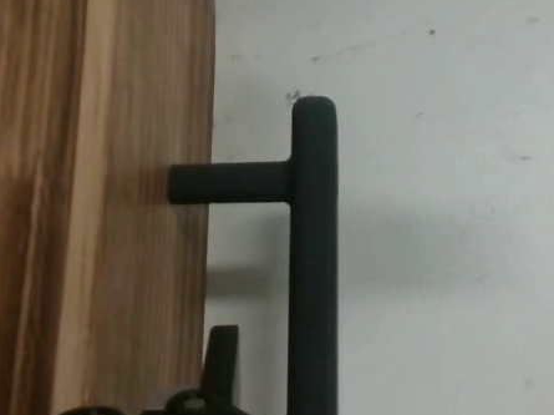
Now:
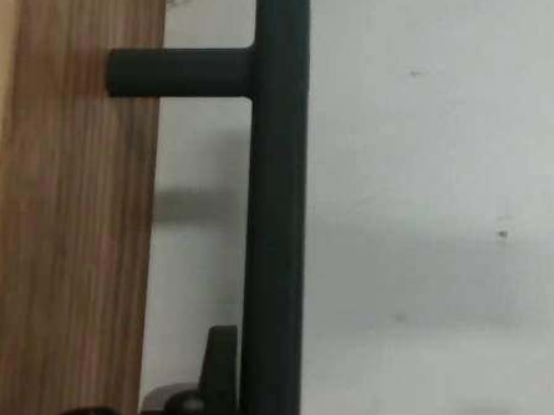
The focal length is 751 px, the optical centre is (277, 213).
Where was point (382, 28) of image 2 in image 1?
[490, 116]
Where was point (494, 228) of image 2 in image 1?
out of view
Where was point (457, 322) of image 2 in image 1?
out of view
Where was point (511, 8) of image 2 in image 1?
out of view
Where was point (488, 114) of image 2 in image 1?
out of view
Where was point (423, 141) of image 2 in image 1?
[534, 219]
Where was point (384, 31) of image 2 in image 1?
[491, 119]
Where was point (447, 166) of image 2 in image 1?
out of view
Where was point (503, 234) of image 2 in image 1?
out of view
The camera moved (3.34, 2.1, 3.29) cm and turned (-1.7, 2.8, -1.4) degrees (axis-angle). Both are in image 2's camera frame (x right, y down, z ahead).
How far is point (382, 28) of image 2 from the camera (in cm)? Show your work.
Match in image 1: (490, 116)
Lens distortion: small
Corrected for the turn = (490, 116) rotated by (1.7, -2.8, 1.4) degrees = (454, 99)
Parallax in x = 454 - 382 = 72 px
Pixels from centre = 454 - 277 = 177 px
Depth = (focal length · move right - pixels from centre · move ahead) / parallax = (751 · 3.34 - 177 · 3.29) / 72 = (2508.34 - 582.33) / 72 = 1926.01 / 72 = 26.8 cm
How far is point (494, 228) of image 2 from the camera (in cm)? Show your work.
Match in image 1: out of view, so can't triangulate
Depth ≈ 25.0 cm
